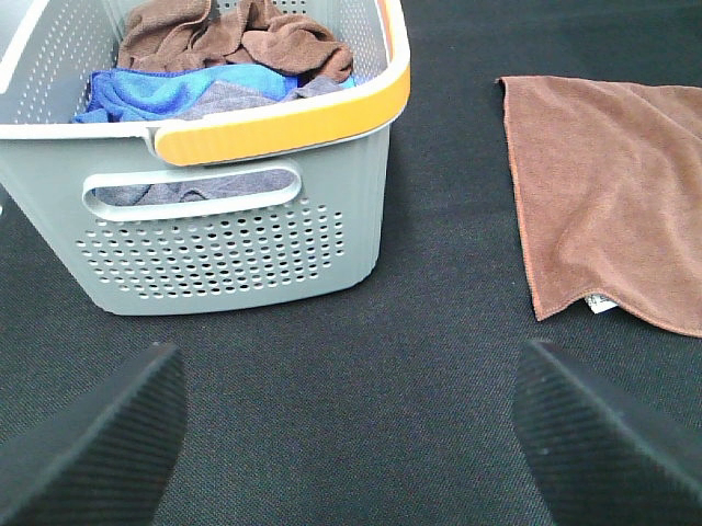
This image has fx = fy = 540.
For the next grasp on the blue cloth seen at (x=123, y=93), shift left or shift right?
Left
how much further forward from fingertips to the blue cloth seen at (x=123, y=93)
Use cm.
38.9 cm
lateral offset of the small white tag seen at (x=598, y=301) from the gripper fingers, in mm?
193 mm right
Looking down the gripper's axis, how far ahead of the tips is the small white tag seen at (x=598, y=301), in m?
0.266 m
